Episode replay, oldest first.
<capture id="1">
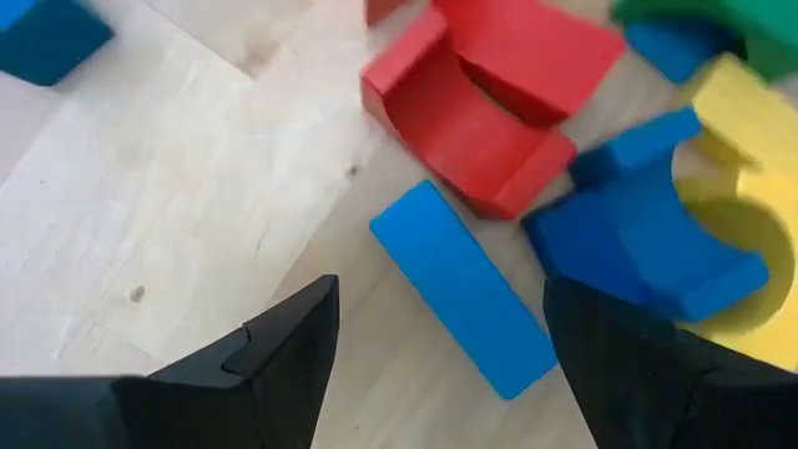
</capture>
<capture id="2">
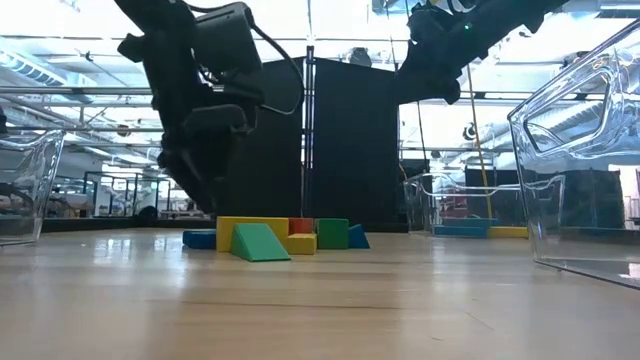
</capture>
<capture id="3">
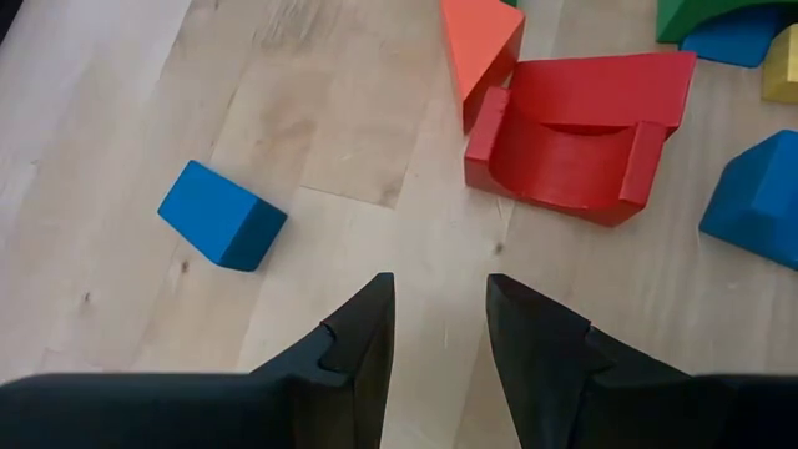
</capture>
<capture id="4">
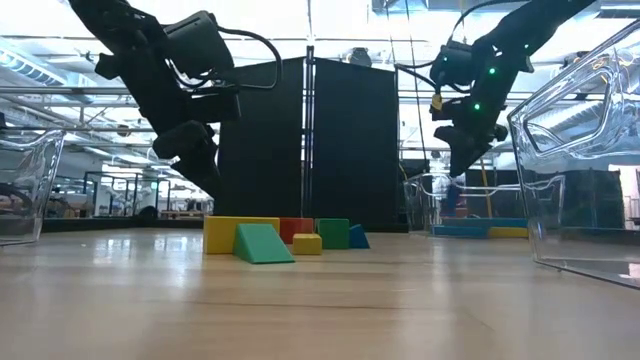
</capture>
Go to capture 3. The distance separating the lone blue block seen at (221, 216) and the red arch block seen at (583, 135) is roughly six inches.
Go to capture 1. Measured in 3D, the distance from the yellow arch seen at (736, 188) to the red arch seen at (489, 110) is three inches.
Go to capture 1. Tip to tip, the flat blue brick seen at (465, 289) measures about three inches.
